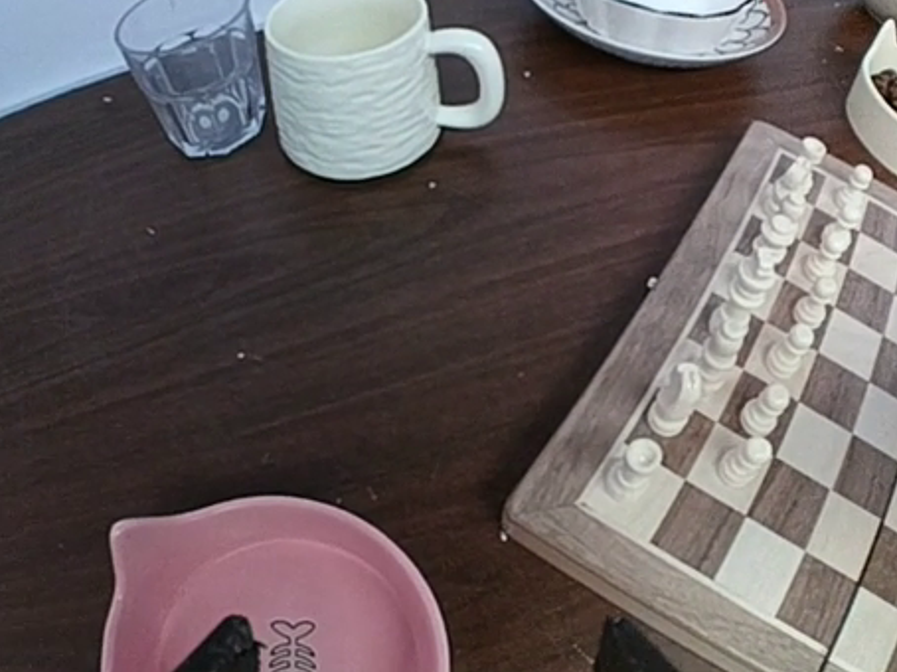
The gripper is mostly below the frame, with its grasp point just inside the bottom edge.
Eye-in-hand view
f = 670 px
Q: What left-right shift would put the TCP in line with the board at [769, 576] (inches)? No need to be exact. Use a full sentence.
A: The left-right offset of the board at [769, 576] with respect to the end effector is 5 inches right.
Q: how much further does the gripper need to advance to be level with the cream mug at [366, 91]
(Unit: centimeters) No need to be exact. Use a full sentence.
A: Looking down the gripper's axis, the fingertips are behind the cream mug at [366, 91] by 28 centimeters.
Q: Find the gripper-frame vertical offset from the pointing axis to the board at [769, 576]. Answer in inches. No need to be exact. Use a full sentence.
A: The TCP, moving up or down in the end effector's frame to center on the board at [769, 576], needs to go 4 inches down.
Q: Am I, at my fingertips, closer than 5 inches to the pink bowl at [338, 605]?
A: no
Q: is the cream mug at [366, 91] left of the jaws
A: yes
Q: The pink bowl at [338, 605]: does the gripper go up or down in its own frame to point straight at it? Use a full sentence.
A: In gripper coordinates, pointing straight at the pink bowl at [338, 605] requires the gripper to move down.
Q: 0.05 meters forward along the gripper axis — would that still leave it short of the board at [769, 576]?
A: yes
